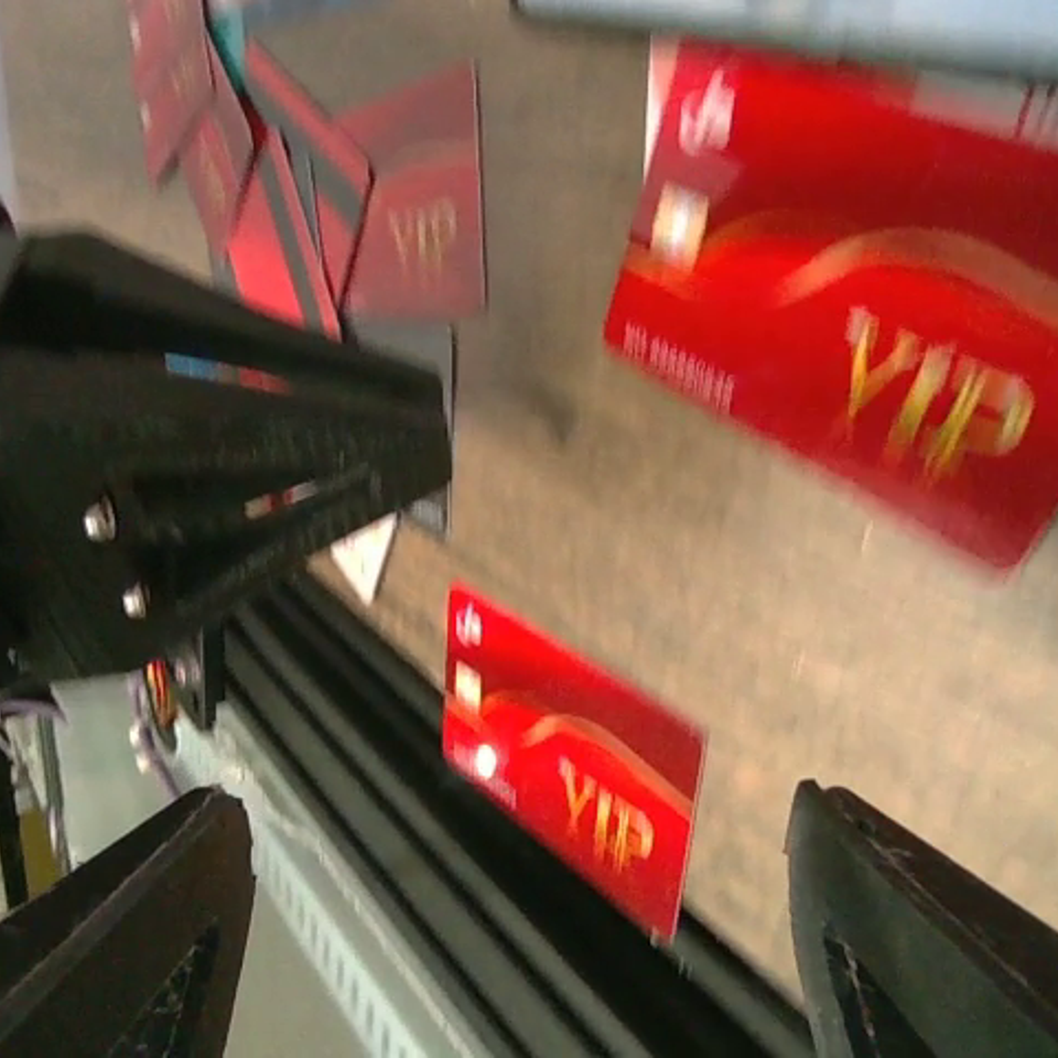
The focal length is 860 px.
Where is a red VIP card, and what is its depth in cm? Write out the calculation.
Location: (417, 270)
Edge pixels: (409, 88), (415, 317)
Apparent span = √((415 - 409)² + (317 - 88)²) = 229 px
Real span ≈ 5.4 cm
Depth = focal length × real span / apparent span = 860 × 5.4 / 229 = 20.3 cm
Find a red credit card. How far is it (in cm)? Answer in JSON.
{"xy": [281, 100], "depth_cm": 25.5}
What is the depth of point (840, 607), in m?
0.14
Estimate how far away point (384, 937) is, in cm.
28.8
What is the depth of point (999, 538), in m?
0.12
